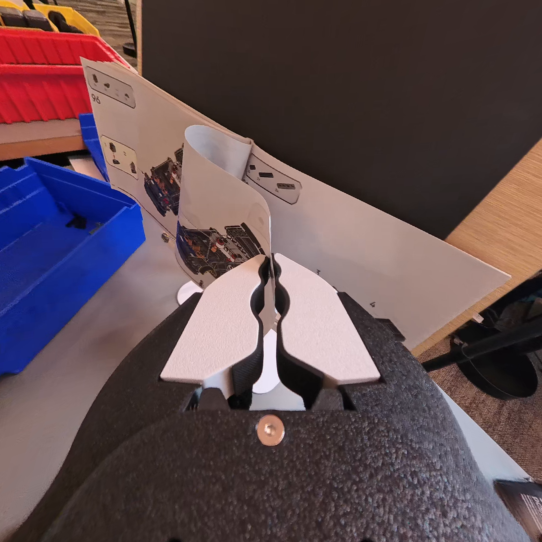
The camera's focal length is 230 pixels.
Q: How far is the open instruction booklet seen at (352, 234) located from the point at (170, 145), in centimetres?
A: About 17.3 centimetres
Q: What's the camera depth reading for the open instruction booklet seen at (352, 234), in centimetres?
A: About 15.6 centimetres
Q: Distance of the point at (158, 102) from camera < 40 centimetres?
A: Yes
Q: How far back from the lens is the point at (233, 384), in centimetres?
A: About 6.9 centimetres
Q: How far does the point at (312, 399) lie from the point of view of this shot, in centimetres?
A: About 7.1 centimetres
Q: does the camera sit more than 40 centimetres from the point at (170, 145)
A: No
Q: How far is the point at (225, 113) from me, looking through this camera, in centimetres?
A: About 17.4 centimetres
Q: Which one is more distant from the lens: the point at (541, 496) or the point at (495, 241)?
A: The point at (541, 496)
